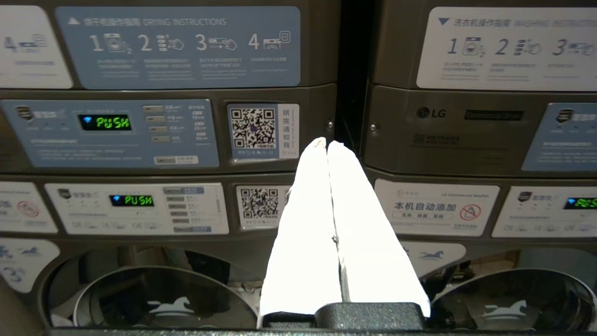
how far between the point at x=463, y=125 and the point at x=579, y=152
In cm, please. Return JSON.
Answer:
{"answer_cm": 17.8}
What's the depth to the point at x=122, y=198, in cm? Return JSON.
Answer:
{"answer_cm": 49.8}
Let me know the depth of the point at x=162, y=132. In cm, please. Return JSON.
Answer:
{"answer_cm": 43.4}
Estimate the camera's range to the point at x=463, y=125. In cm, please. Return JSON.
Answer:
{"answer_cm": 42.5}
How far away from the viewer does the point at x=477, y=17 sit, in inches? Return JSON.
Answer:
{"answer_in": 14.1}
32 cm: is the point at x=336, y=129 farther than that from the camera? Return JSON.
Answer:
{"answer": true}
